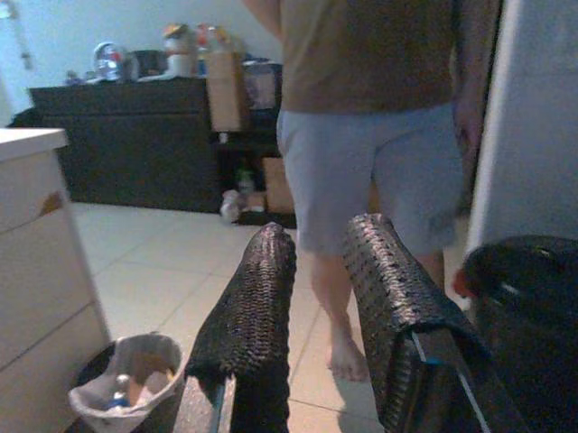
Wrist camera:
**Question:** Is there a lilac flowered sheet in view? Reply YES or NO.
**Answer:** NO.

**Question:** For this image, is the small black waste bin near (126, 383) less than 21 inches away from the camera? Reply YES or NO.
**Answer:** NO.

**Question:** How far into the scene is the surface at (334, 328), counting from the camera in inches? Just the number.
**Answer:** 41.6

